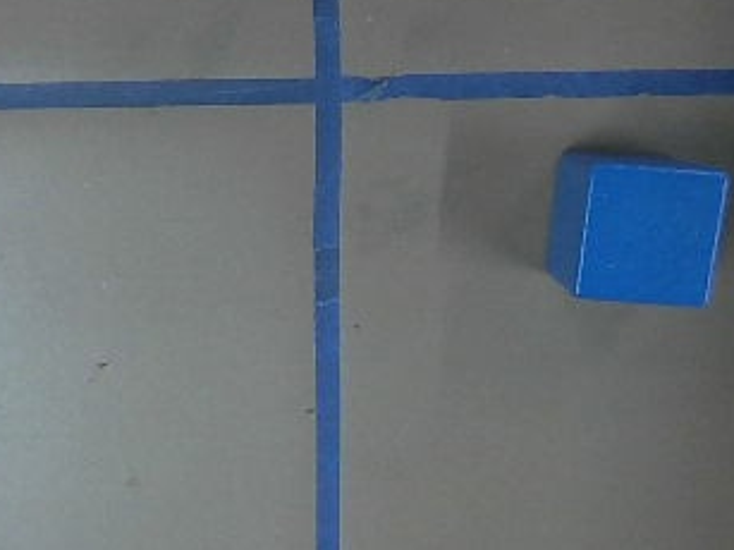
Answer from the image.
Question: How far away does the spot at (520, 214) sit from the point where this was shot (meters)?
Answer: Estimated at 0.453 meters.

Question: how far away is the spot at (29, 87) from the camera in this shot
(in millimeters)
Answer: It's about 432 millimeters away.

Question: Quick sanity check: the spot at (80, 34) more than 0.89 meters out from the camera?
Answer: no

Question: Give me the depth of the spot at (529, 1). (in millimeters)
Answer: I'd estimate 438 millimeters.

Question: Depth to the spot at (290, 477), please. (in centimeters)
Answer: 46.7 centimeters, roughly.

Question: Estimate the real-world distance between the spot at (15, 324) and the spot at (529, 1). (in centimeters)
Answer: Around 24.0 centimeters.

